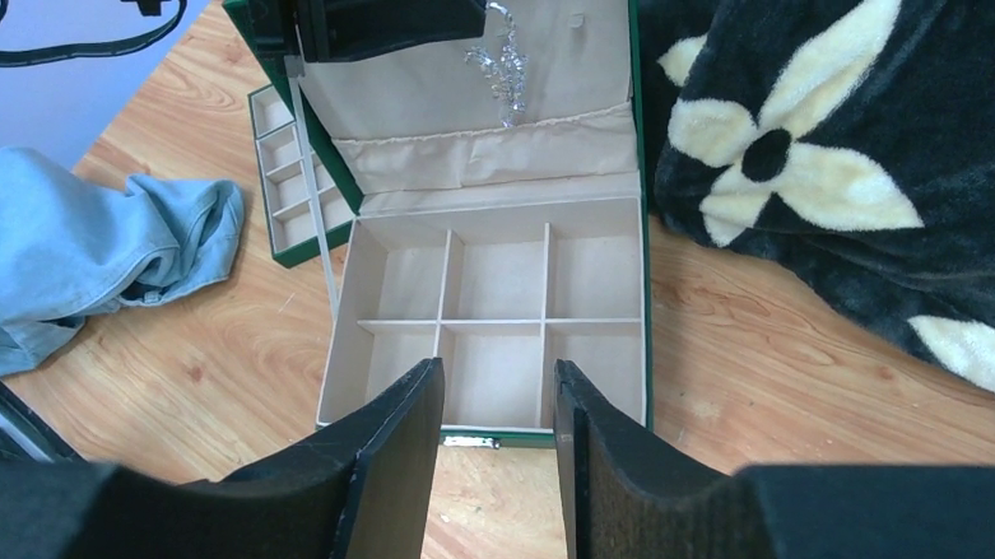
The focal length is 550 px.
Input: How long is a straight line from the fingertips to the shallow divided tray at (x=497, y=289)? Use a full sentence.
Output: The gap from the gripper tips to the shallow divided tray at (x=497, y=289) is around 29.6 cm.
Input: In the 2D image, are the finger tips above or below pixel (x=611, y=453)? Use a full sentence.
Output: The finger tips appear above pixel (x=611, y=453) in the 2D image.
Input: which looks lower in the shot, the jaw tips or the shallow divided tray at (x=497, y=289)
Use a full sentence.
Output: The jaw tips are lower in the shot.
